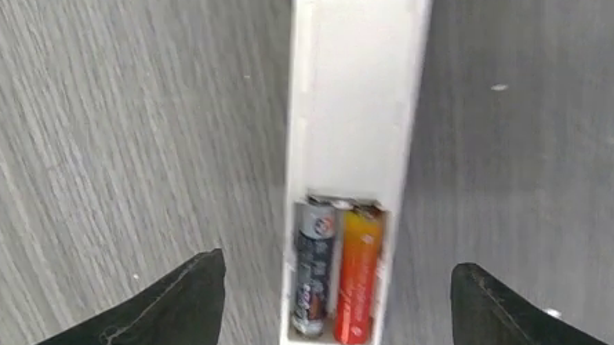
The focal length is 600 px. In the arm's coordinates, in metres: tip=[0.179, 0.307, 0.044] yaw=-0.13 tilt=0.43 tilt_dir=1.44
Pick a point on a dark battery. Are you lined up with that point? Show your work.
Dark battery: pixel (316, 213)
Spot straight below the gripper: (335, 248)
Error right in the image ≈ -0.005 m
Error up in the image ≈ 0.012 m
Image right, in the arm's axes = (cos(yaw), sin(yaw)) = (cos(-0.13), sin(-0.13)) = (0.992, -0.130)
Image up, in the arm's axes = (-sin(yaw), cos(yaw)) = (0.130, 0.992)
Move = error right * image right + error up * image up = -0.005 * (0.992, -0.130) + 0.012 * (0.130, 0.992) = (-0.003, 0.013) m
Target = tip + move = (0.179, 0.307) + (-0.003, 0.013) = (0.176, 0.320) m
Distance to move = sqrt((-0.003)^2 + 0.013^2) = 0.013 m
Lined up (within 0.02 m)? 0.013 < 0.02, so yes
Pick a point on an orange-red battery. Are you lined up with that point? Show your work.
Orange-red battery: pixel (362, 235)
Spot straight below the gripper: (335, 248)
Error right in the image ≈ 0.007 m
Error up in the image ≈ 0.005 m
Image right, in the arm's axes = (cos(yaw), sin(yaw)) = (cos(-0.13), sin(-0.13)) = (0.992, -0.130)
Image up, in the arm's axes = (-sin(yaw), cos(yaw)) = (0.130, 0.992)
Move = error right * image right + error up * image up = 0.007 * (0.992, -0.130) + 0.005 * (0.130, 0.992) = (0.008, 0.004) m
Target = tip + move = (0.179, 0.307) + (0.008, 0.004) = (0.187, 0.311) m
Distance to move = sqrt(0.008^2 + 0.004^2) = 0.009 m
Lined up (within 0.02 m)? 0.009 < 0.02, so yes
